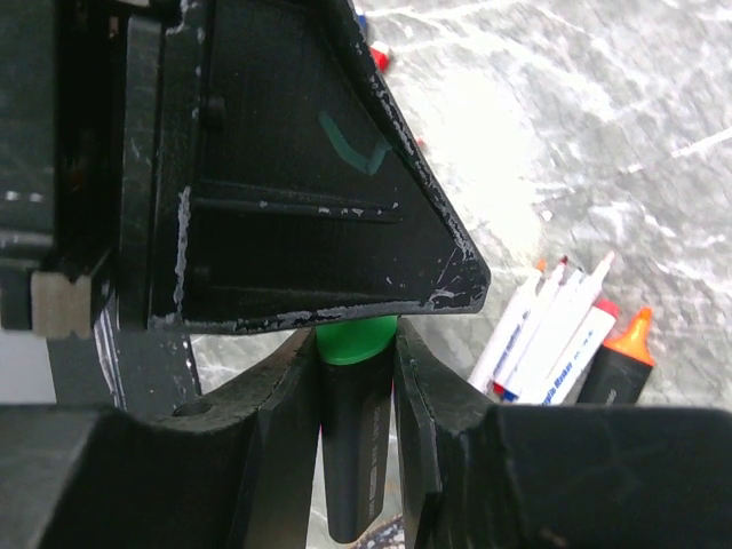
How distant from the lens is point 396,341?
4.83 inches

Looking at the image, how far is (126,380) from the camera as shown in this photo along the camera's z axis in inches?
12.81

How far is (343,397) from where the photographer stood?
0.122m

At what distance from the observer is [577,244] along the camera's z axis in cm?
26.3

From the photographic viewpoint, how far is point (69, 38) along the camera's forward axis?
0.058 m

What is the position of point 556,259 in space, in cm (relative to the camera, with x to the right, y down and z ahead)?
(10.7, -0.8, 26.5)

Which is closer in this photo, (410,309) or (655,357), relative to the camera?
(410,309)

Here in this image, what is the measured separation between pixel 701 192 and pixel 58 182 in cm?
29.7

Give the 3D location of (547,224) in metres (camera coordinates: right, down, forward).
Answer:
(0.103, -0.028, 0.269)

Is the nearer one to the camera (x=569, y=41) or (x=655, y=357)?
(x=655, y=357)

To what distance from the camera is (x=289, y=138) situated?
0.286ft

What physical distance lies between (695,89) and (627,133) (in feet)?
0.143

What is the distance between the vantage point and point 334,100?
88 mm

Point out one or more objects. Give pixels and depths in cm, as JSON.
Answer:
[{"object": "black marker", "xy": [351, 469], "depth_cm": 13.8}]

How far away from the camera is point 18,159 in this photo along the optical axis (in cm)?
5.7

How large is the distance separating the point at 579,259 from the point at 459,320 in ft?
0.258

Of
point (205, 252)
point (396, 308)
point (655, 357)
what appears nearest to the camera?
point (205, 252)

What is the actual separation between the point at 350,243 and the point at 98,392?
31.7cm
